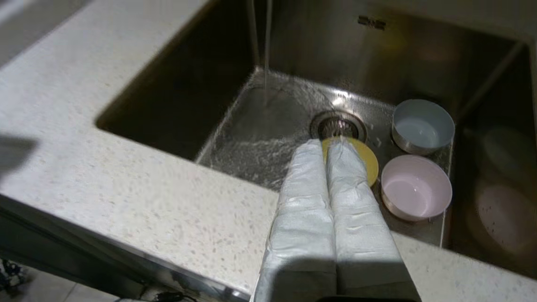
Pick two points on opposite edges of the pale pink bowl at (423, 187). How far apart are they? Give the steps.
True span: about 11.6 cm
Endpoints: (381, 189), (451, 186)
Span in pixels = sqrt((451 - 381)^2 + (189 - 186)^2) = 70 px
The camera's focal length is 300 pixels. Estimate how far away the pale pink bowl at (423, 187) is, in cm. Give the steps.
Depth = focal length * true span / span in pixels = 300 * 11.6 / 70 = 49.7 cm
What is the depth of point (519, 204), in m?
0.355
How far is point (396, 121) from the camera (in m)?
0.601
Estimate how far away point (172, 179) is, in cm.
30.1
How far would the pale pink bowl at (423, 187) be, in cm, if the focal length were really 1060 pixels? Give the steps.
Depth = focal length * true span / span in pixels = 1060 * 11.6 / 70 = 175.7 cm
